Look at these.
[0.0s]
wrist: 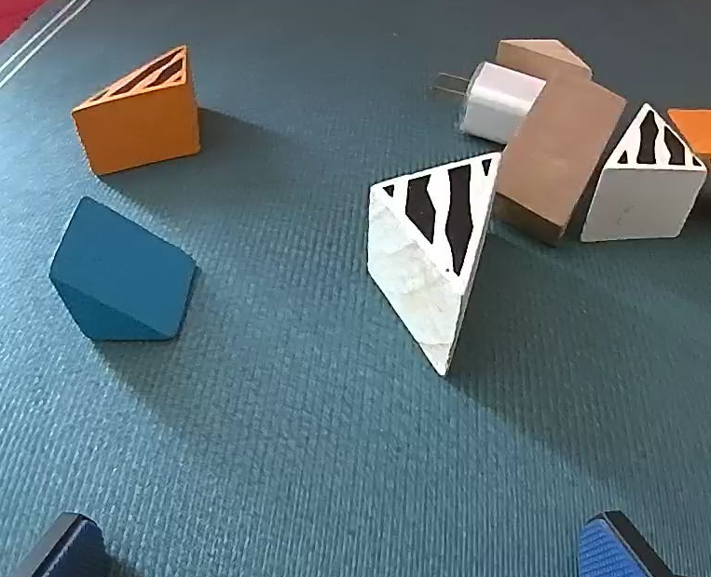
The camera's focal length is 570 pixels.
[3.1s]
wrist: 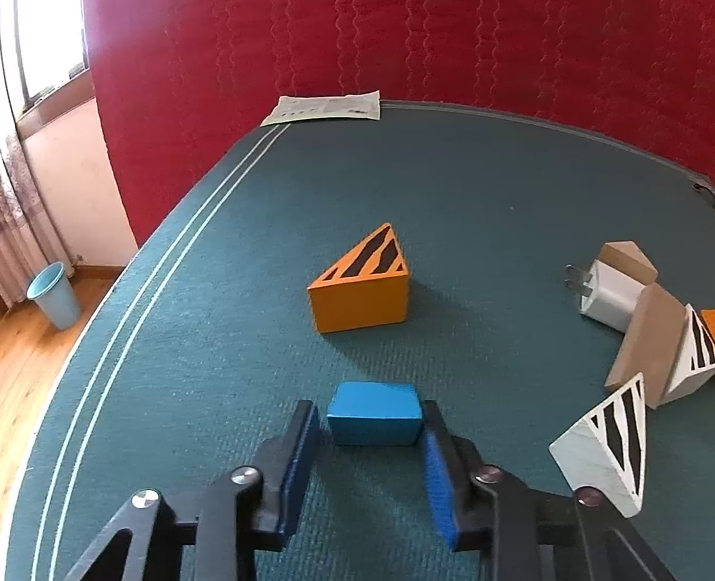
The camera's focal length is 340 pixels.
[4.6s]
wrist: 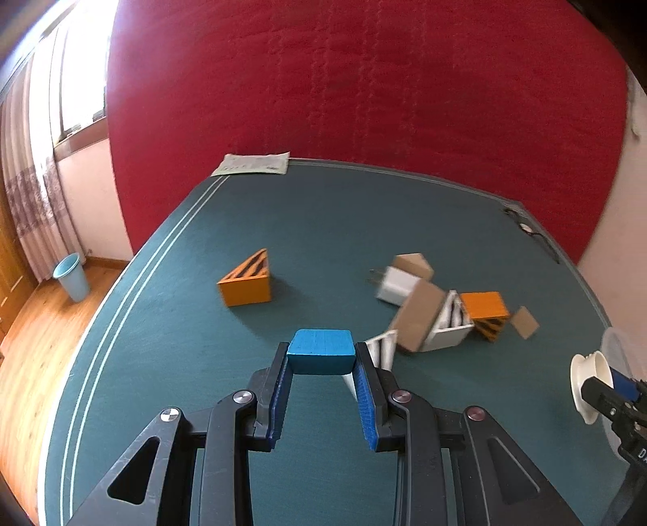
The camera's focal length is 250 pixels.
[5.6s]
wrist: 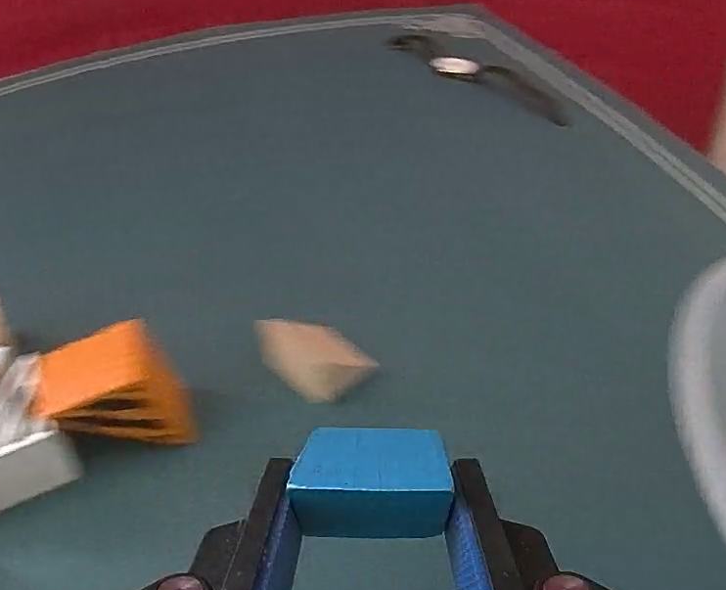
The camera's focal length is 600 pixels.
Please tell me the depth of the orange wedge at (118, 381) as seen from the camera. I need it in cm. About 17.2 cm
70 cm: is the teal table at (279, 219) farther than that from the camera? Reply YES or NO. NO
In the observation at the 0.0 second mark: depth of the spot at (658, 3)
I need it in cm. About 37.4 cm
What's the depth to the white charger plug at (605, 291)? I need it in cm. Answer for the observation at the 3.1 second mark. About 13.8 cm
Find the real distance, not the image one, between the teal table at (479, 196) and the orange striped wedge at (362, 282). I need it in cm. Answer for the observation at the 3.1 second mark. About 15.3 cm
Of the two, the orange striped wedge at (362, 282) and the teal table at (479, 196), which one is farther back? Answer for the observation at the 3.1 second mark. The teal table
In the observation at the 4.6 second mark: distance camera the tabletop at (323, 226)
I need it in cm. About 30.1 cm
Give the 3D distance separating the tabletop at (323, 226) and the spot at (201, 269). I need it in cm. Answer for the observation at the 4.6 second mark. About 15.3 cm
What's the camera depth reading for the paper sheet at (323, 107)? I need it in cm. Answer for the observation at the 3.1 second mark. About 39.9 cm
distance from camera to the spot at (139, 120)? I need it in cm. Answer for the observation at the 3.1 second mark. About 51.6 cm
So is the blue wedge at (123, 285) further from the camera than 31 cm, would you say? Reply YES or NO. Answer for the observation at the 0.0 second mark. NO
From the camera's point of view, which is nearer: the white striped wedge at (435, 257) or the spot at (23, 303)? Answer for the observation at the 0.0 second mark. The white striped wedge at (435, 257)
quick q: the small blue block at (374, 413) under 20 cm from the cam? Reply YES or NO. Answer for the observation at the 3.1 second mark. YES
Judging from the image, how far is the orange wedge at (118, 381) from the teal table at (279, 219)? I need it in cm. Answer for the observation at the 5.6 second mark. About 14.6 cm
